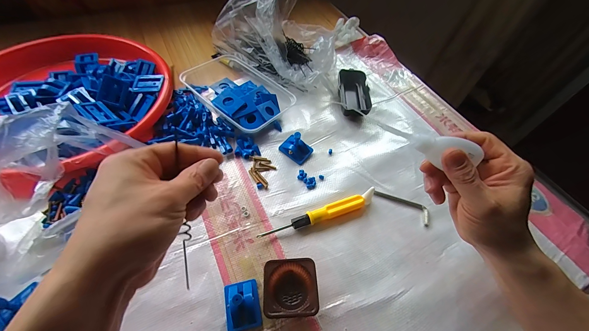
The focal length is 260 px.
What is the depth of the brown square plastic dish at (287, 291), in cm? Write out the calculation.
Edges: (290, 258), (290, 318)
Physical span ≈ 6.2 cm
Apparent span = 318 − 258 = 60 px
Distance from the camera = focal length × physical span / apparent span = 260 × 6.2 / 60 = 26.9 cm
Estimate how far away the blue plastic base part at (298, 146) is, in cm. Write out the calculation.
Edges: (286, 139), (307, 159)
Physical span ≈ 4.5 cm
Apparent span = √((307 − 286)² + (159 − 139)²) = 29 px
Distance from the camera = focal length × physical span / apparent span = 260 × 4.5 / 29 = 40.3 cm
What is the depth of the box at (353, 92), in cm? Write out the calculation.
Edges: (351, 69), (359, 116)
Physical span ≈ 8.4 cm
Apparent span = √((359 − 351)² + (116 − 69)²) = 48 px
Distance from the camera = focal length × physical span / apparent span = 260 × 8.4 / 48 = 45.5 cm
